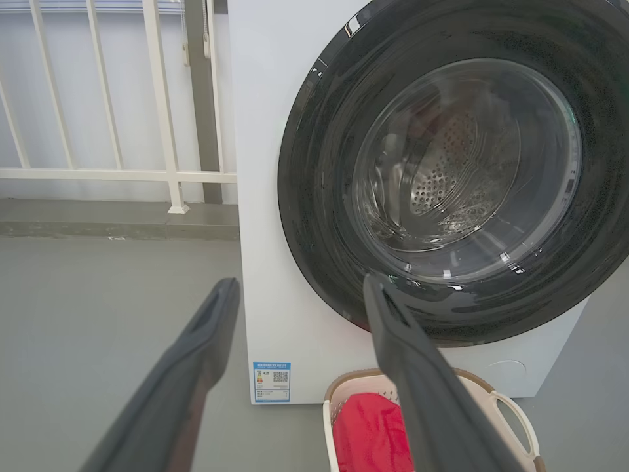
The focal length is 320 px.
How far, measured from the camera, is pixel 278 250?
452mm

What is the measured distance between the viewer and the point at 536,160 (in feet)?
1.43

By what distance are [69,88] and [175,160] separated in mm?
392

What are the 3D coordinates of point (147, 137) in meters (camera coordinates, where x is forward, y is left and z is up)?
(1.080, 0.567, 0.332)

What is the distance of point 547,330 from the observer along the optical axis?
560mm

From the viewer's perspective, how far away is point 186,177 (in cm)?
109.9

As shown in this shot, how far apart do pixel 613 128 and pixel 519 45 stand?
0.491ft

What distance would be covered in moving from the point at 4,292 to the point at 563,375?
1316mm

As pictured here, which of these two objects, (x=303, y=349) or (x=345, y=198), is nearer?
(x=345, y=198)

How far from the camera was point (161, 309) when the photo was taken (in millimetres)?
771

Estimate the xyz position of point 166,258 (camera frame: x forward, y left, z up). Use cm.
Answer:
(95.5, 44.0, -6.7)

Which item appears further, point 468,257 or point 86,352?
point 86,352

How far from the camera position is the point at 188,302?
79.2cm

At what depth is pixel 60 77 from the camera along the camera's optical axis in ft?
3.18

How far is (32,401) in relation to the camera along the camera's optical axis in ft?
1.78

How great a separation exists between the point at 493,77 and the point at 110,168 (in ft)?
3.92

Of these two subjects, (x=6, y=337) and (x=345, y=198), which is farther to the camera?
(x=6, y=337)

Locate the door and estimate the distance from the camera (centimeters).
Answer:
(325, 196), 40.7 centimeters
